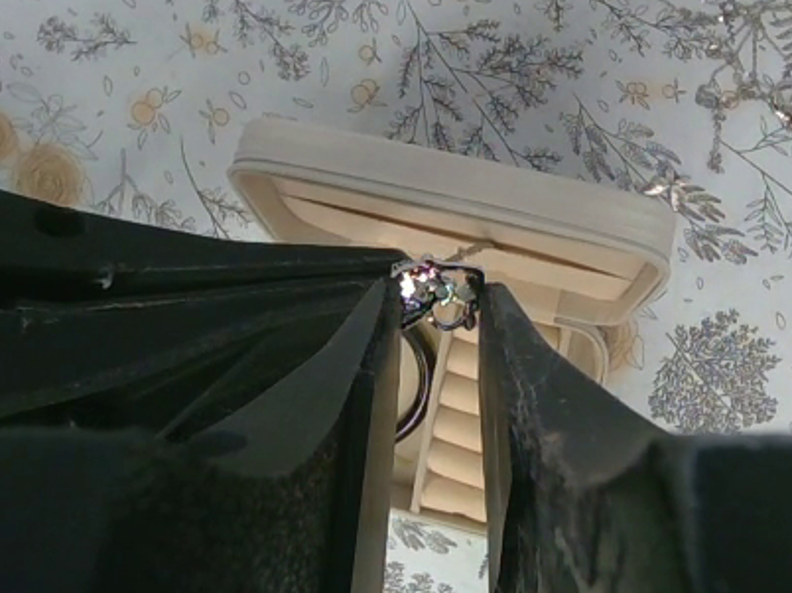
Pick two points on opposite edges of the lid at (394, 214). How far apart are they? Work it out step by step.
Physical span ≈ 15.2 cm
Endpoints: (231, 178), (666, 275)
Span in pixels = √((666 - 231)² + (275 - 178)²) = 446 px
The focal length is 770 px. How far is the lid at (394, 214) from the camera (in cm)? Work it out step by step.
Distance from the camera = focal length · physical span / span in pixels = 770 · 15.2 / 446 = 26.2 cm
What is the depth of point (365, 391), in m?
0.092
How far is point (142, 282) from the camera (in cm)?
16.0
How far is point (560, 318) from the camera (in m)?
0.342
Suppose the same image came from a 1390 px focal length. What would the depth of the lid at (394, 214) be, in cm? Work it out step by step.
Distance from the camera = focal length · physical span / span in pixels = 1390 · 15.2 / 446 = 47.4 cm
